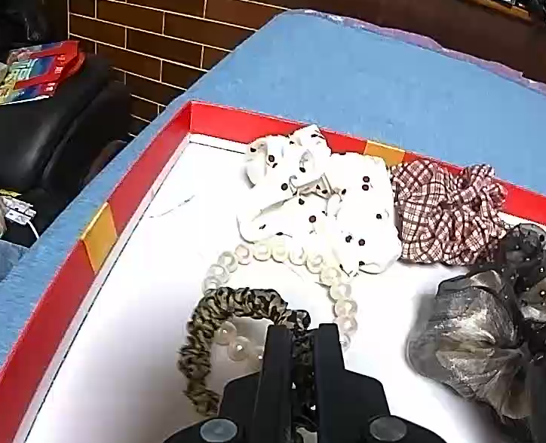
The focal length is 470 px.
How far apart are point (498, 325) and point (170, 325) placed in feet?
0.44

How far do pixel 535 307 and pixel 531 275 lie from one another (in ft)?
0.05

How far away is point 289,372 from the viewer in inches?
3.96

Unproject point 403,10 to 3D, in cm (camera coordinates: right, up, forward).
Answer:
(21.6, 35.7, 70.4)

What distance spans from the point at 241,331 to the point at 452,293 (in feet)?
0.32

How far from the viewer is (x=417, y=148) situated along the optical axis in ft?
1.17

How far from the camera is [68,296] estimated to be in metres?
0.17

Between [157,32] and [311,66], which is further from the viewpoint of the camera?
[157,32]

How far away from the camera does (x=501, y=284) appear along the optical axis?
17.7 cm

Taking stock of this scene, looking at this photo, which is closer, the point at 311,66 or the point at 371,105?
the point at 371,105

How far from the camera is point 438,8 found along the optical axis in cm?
68.5

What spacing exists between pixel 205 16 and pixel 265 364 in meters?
0.84

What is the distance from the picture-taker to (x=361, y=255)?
21.4 centimetres

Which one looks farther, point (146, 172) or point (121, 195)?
point (146, 172)

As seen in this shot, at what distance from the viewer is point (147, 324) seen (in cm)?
18.3

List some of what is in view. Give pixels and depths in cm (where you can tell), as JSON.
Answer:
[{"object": "white dotted scrunchie", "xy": [322, 198], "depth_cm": 22.4}, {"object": "leopard-print scrunchie", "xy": [225, 311], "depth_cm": 14.6}, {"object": "red-rimmed box", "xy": [42, 314], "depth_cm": 14.8}, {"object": "pearl strand", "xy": [277, 255]}, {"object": "red plaid scrunchie", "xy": [446, 202], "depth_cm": 22.9}]

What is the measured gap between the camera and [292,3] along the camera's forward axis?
74.6 cm

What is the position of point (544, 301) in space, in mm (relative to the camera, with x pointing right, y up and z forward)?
(110, -33, 164)
